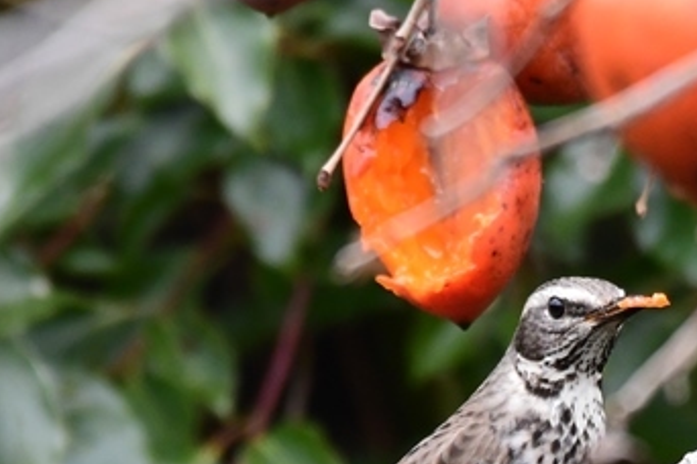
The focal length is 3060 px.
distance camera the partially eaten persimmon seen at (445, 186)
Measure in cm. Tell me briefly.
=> The distance from the camera to the partially eaten persimmon seen at (445, 186) is 90.7 cm.
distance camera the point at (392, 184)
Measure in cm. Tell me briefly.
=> The distance from the camera to the point at (392, 184) is 94.5 cm.
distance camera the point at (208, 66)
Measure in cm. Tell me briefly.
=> The distance from the camera to the point at (208, 66) is 133.9 cm.
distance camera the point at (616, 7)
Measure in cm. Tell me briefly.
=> The distance from the camera to the point at (616, 7) is 77.7 cm.
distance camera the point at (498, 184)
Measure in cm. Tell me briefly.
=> The distance from the camera to the point at (498, 184) is 89.5 cm.
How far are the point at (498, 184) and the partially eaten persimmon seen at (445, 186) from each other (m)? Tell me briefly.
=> Straight-line distance, the point at (498, 184) to the partially eaten persimmon seen at (445, 186): 0.020 m.
